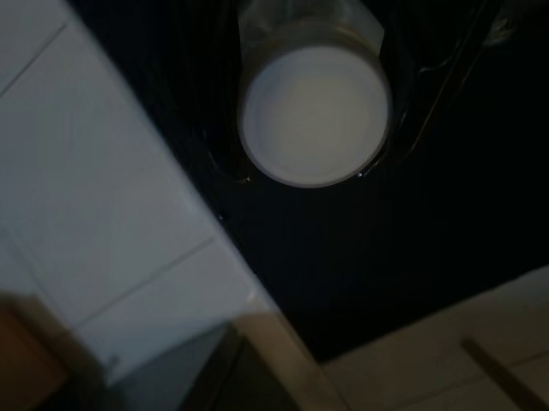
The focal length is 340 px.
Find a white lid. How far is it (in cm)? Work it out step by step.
Pixel: (317, 106)
Edges: (242, 116), (389, 116)
Apparent size = 389 - 242 = 147 px
Real size ≈ 3.2 cm
Depth = focal length * real size / apparent size = 340 * 3.2 / 147 = 7.4 cm
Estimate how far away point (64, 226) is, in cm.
92.7
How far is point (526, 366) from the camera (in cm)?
82.0
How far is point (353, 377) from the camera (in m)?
0.897
